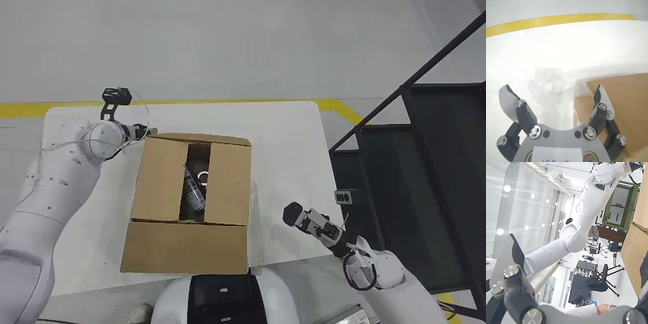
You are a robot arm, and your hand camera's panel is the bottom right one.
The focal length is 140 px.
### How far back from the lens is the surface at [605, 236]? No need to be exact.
309 cm

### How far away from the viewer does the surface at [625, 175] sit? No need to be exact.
45 cm

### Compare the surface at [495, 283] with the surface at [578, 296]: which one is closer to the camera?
the surface at [495, 283]

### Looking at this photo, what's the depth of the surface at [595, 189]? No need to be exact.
49 cm

